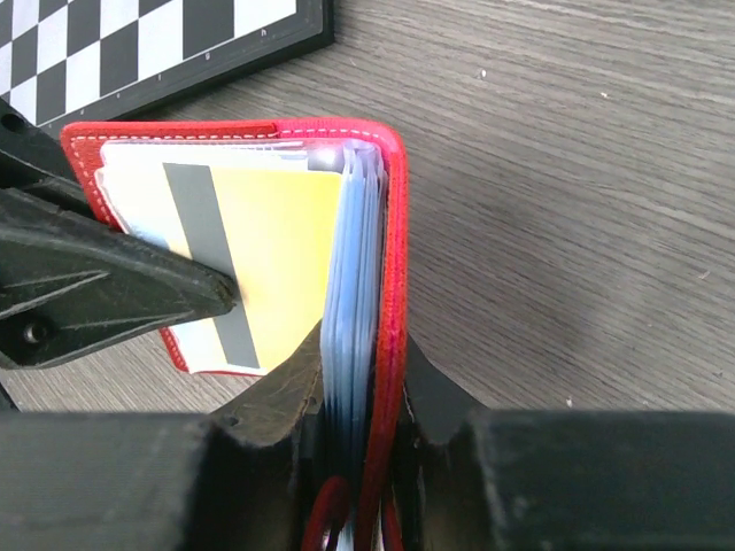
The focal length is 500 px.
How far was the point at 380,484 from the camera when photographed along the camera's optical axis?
0.091m

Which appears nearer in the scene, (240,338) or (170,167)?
(170,167)

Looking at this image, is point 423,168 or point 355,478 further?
point 423,168

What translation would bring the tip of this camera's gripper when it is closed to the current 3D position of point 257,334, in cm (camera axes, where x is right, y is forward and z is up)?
(-3.4, 1.5, -0.2)

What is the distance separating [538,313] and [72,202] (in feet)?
0.499

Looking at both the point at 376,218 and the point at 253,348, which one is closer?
the point at 376,218

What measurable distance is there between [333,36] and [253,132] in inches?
4.61

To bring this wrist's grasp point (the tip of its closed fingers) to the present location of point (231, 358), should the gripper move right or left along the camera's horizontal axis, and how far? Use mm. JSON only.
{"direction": "left", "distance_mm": 46}

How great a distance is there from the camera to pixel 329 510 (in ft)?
0.277

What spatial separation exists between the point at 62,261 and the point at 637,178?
0.177m

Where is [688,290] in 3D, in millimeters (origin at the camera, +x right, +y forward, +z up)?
(96, 147, -5)

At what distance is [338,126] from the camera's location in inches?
4.77

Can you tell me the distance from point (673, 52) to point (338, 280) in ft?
0.446

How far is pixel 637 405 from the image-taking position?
0.151 m

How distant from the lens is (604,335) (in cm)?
15.8

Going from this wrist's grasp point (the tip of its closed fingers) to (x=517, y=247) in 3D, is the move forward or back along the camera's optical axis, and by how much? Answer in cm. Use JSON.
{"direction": "forward", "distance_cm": 2.5}

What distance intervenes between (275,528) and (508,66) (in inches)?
6.87

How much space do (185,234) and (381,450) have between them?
0.088 m

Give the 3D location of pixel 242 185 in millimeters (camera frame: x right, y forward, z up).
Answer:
(-32, 128, 23)

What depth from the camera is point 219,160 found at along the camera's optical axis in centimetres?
12.5

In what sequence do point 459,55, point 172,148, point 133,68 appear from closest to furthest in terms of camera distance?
point 172,148 → point 459,55 → point 133,68

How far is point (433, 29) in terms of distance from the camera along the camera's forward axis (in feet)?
0.649

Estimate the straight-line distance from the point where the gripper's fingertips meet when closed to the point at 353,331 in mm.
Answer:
58

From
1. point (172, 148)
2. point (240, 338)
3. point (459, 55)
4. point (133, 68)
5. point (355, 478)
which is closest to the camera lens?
point (355, 478)

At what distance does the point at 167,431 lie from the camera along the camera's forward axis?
0.033 meters

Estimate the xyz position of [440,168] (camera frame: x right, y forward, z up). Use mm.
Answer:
(28, 192, 41)

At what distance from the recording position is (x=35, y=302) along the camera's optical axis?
0.150m
